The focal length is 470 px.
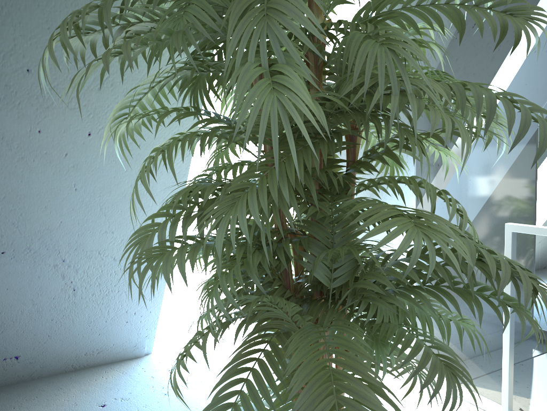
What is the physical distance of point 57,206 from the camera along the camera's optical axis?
6.09 feet

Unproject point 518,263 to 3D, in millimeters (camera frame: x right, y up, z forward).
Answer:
(421, -100, 814)

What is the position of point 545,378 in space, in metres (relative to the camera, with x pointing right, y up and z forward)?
(1.06, -0.67, 1.84)

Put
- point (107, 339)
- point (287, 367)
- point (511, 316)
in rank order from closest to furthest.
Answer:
point (287, 367) < point (511, 316) < point (107, 339)

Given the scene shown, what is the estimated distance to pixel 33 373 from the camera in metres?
2.48

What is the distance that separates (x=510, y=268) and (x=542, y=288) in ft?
0.18

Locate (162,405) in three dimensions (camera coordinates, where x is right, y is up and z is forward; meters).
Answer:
(-0.52, -0.93, 2.21)

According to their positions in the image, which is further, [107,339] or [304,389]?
[107,339]

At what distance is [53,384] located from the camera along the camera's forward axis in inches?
96.5

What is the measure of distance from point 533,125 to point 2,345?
99.1 inches

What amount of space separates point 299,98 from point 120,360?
8.09ft

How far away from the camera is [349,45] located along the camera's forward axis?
2.27 feet

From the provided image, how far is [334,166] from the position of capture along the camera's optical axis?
1063 millimetres

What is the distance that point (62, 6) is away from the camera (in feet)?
4.59

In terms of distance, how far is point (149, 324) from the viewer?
261cm

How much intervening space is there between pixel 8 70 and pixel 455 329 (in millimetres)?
2079

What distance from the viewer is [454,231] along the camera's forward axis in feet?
2.92

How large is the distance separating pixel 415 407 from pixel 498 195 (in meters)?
1.01

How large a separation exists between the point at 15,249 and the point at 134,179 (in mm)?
557

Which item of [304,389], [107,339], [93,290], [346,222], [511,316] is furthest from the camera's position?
[107,339]

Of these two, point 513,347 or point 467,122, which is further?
point 513,347

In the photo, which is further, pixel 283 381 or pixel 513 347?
pixel 513 347

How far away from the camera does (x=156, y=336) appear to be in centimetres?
301
